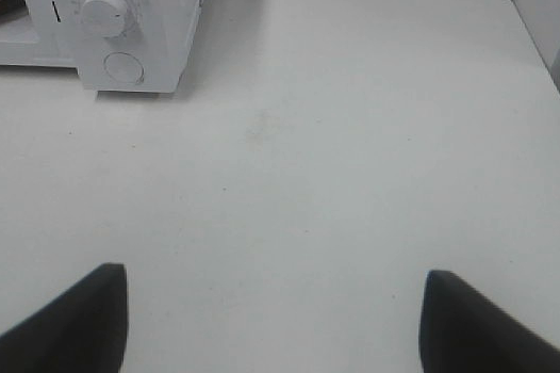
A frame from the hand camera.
Prompt: Where's the microwave at (132, 4) relative to the claw, left or right?
Response: left

Prompt: From the camera's perspective on the wrist, up or down to point at the microwave at (132, 4)?
Response: up

Prompt: How far should the end effector advance along its axis to be level with the microwave at (132, 4)? Measure in metres.
Response: 0.377

